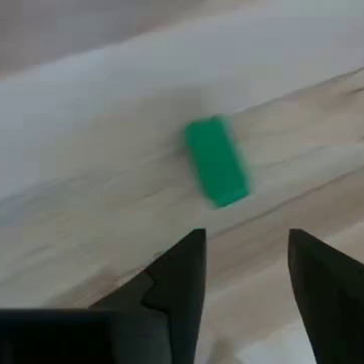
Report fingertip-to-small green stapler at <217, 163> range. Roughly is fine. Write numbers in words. Forty-three millimetres.
